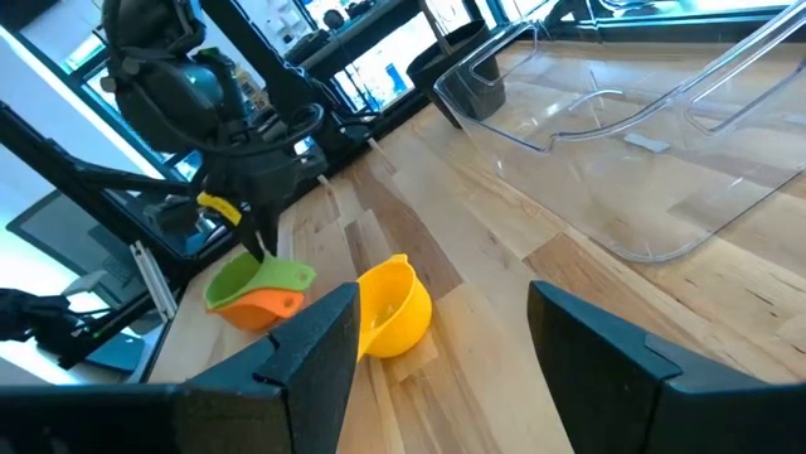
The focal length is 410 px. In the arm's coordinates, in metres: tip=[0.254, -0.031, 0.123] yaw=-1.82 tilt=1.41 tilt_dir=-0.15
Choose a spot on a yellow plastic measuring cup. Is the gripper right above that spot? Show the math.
Yellow plastic measuring cup: pixel (382, 339)
Where the gripper would land: below the image
Gap right in the image ≈ -0.102 m
Gap up in the image ≈ 0.122 m
Image right, in the arm's axes = (cos(yaw), sin(yaw)) = (cos(-1.82), sin(-1.82)) = (-0.247, -0.969)
Image up, in the arm's axes = (-sin(yaw), cos(yaw)) = (0.969, -0.247)
Move = gap right × image right + gap up × image up = -0.102 × (-0.247, -0.969) + 0.122 × (0.969, -0.247) = (0.143, 0.069) m
Goal = tip + move = (0.254, -0.031) + (0.143, 0.069) = (0.397, 0.038) m
Length of the move = √(0.143² + 0.069²) = 0.159 m
Lined up (within 0.02 m)? 0.159 ≥ 0.02, so no
